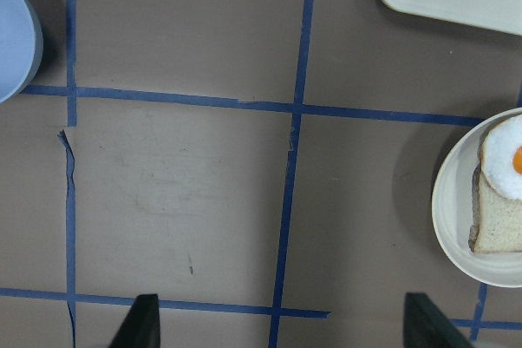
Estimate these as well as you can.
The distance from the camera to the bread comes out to 0.44 meters.
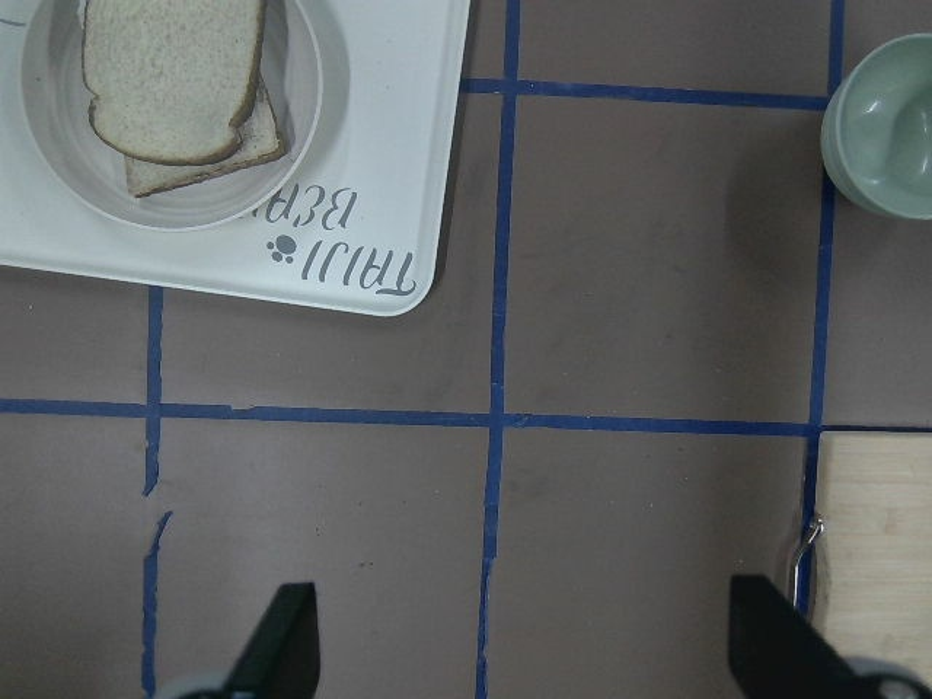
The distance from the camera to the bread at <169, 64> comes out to 0.42 meters.
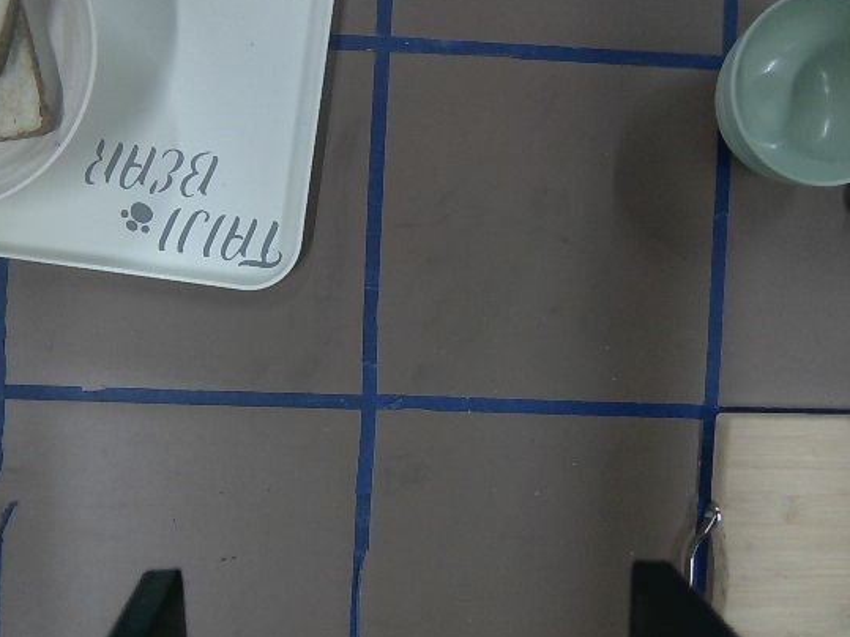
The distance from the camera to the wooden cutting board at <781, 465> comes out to 0.49 meters.
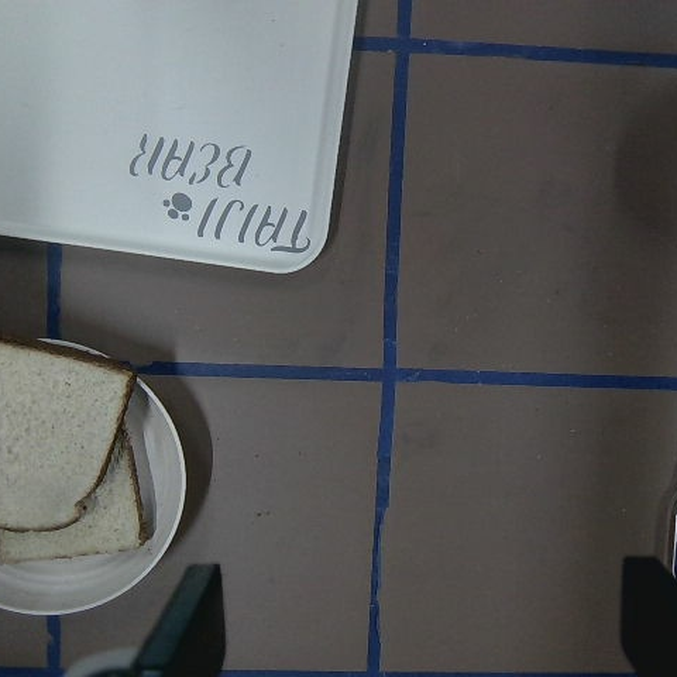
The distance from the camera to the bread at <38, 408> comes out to 0.43 meters.
